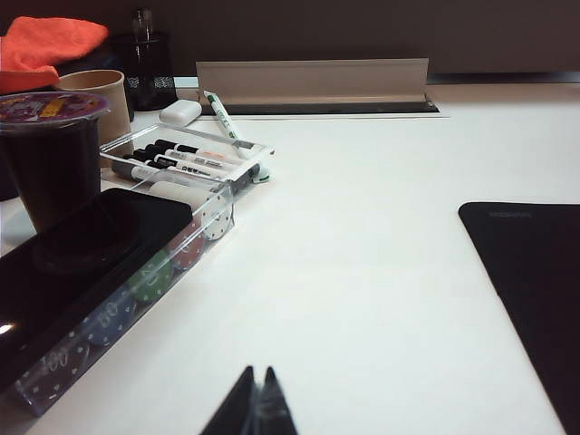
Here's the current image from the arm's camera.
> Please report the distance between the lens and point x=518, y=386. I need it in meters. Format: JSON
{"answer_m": 0.234}
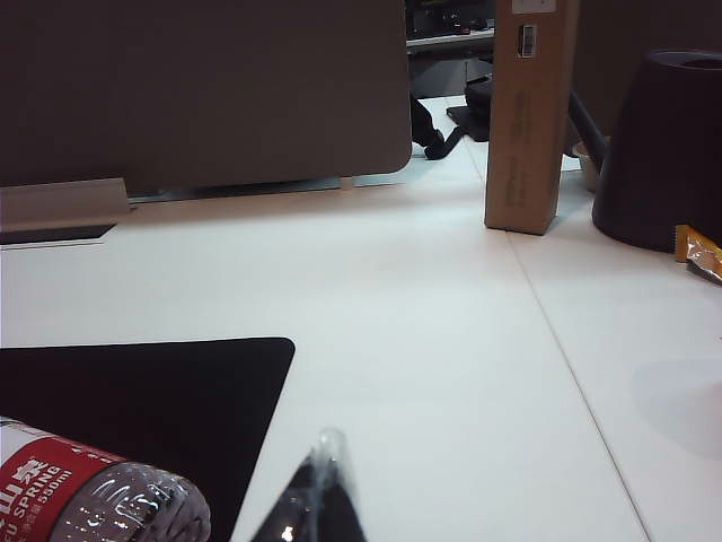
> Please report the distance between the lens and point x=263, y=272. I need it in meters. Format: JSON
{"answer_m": 0.547}
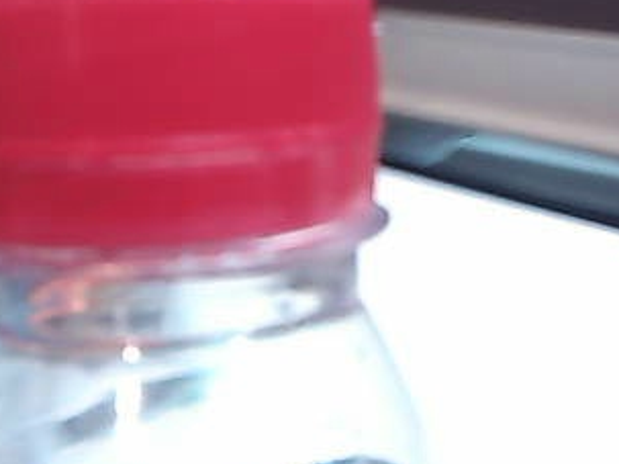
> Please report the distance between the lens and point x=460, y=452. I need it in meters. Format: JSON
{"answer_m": 0.398}
